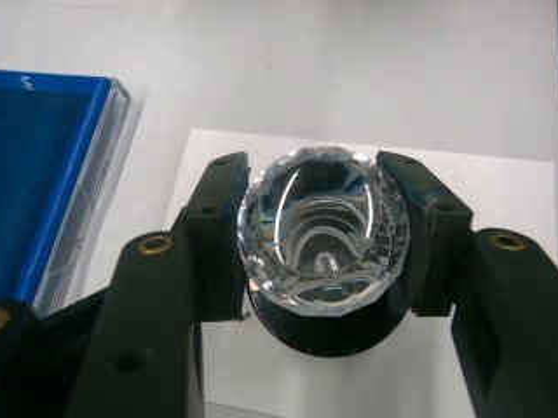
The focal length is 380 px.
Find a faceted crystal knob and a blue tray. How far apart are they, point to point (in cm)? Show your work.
Faceted crystal knob: at (321, 222), depth ≈ 9.3 cm
Blue tray: at (14, 124), depth ≈ 16.0 cm
Difference across the image ≈ 13.2 cm
Depth difference = 16.0 - 9.3 = 6.7 cm
Total distance = √(difference across the image² + depth difference²) = √(13.2² + 6.7²) = 14.8 cm
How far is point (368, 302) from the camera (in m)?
0.084
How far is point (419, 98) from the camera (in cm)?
16.0
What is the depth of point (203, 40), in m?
0.183
